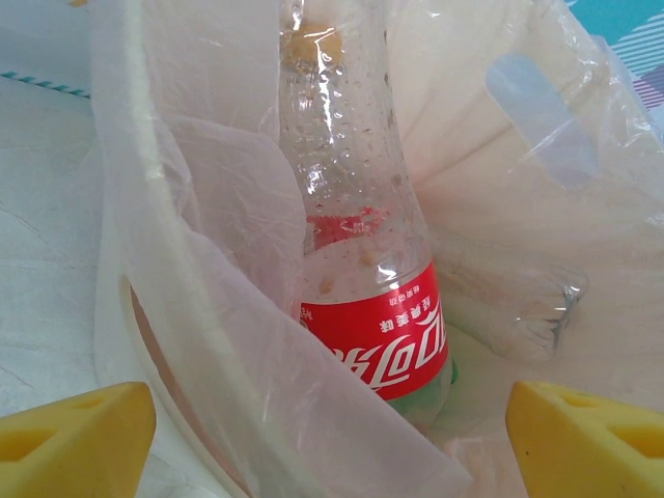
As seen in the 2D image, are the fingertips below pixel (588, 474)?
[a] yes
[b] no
b
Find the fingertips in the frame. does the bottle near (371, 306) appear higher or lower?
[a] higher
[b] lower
a
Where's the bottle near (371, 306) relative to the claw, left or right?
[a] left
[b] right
b
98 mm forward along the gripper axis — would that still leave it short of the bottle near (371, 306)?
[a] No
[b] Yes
a
